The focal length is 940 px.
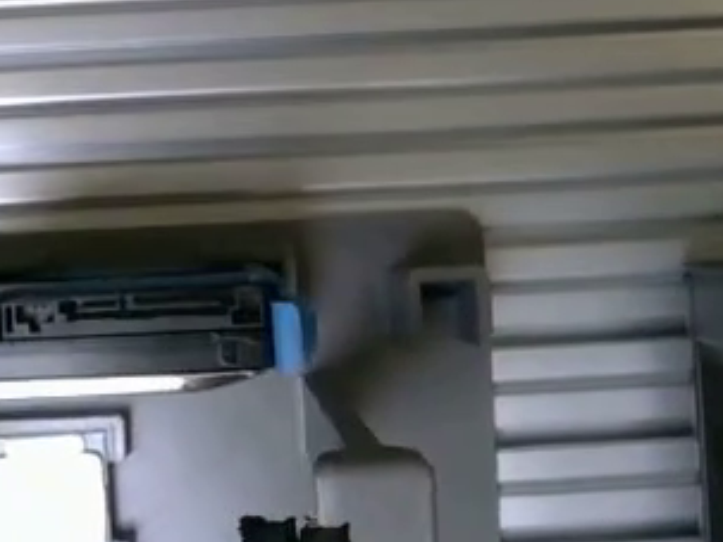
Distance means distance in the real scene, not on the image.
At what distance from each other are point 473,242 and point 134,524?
0.17m

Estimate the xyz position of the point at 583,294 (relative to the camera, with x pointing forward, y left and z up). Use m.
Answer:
(0.394, -0.087, -0.009)

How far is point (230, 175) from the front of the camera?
0.37m

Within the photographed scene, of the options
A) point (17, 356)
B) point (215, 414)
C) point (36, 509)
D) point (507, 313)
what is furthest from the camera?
point (507, 313)

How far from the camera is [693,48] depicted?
1.305ft

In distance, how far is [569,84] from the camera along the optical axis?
1.283 ft

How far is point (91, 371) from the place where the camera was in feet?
0.70

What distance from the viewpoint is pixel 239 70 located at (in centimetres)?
36.9

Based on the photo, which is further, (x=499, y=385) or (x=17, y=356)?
(x=499, y=385)

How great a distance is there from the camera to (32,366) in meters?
0.21

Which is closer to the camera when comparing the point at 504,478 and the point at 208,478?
the point at 208,478

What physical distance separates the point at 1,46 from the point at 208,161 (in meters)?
0.10

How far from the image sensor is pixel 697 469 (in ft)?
1.32

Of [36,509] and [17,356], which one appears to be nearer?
[17,356]

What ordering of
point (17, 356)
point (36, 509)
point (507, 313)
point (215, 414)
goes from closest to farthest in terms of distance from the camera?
point (17, 356) < point (36, 509) < point (215, 414) < point (507, 313)

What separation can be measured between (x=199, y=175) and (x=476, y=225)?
0.367 feet

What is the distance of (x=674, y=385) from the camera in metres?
0.40

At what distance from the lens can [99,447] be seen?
0.35m

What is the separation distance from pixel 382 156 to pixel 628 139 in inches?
3.93

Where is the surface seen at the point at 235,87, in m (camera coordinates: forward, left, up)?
(0.370, 0.051, 0.074)

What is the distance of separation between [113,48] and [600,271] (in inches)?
8.47

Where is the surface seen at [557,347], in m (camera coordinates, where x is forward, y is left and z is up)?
(0.393, -0.076, -0.030)

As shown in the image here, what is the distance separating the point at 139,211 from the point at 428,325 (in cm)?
12.2
